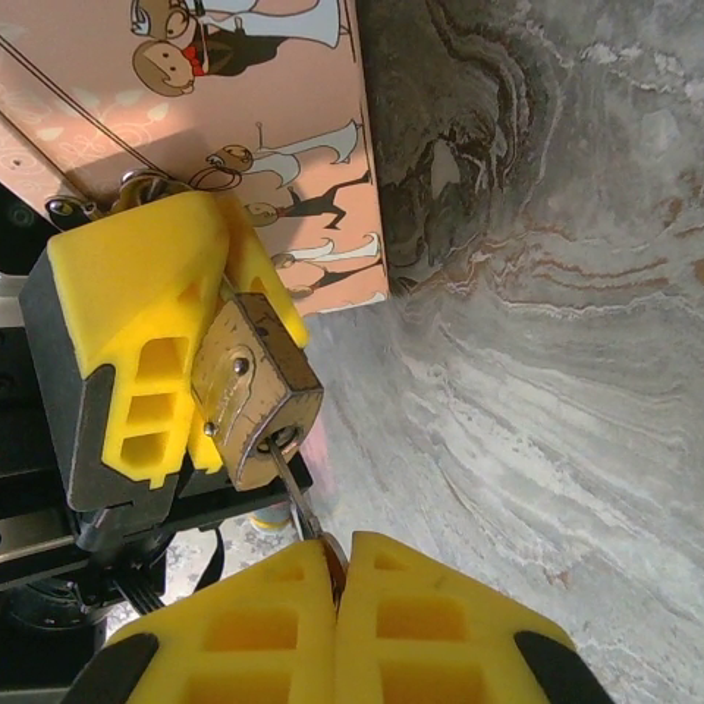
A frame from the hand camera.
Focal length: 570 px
Operator: If we only count the gripper's forward direction, how far is the padlock at (257, 389) from the fingertips, in cm? A rough figure will do. Write numbers in words.
Robot: three centimetres
Operator: Find the gripper displacement, left-right and up-down in the camera view, that aligns it with the padlock at (257, 389). Give it in cm. A rough figure will do. Write numbers in words.
Robot: left: one centimetre, up: two centimetres
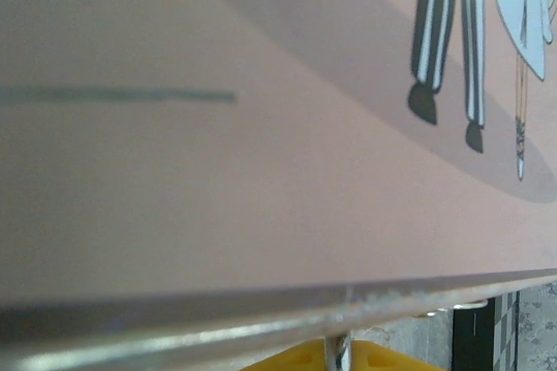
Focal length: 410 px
Operator: Find the gripper displacement, left-right and up-down in the camera view, that aligns it with the pink box at (310, 163). Give it in cm. A rough figure will do. Write numbers in words.
Robot: left: zero centimetres, up: six centimetres
